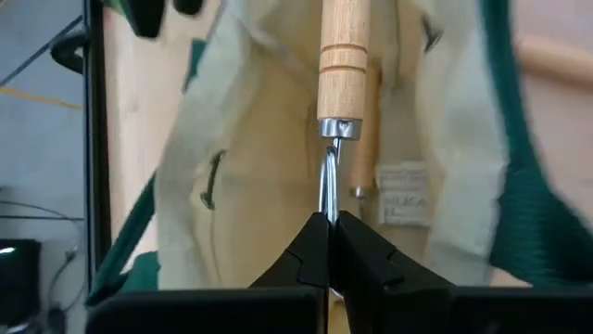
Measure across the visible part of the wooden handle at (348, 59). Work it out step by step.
Physical size ~ 1.6 cm
Opposite edges: (321, 58), (366, 60)
Size in the image = sqrt((366 - 321)**2 + (60 - 58)**2) = 45 px
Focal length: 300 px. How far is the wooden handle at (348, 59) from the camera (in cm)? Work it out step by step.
Distance from the camera = focal length * physical size / size in the image = 300 * 1.6 / 45 = 10.7 cm
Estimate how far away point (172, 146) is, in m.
0.130
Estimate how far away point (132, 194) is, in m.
0.349
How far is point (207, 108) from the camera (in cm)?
13.4
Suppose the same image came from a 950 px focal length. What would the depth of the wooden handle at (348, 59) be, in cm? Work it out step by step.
Distance from the camera = focal length * physical size / size in the image = 950 * 1.6 / 45 = 33.8 cm
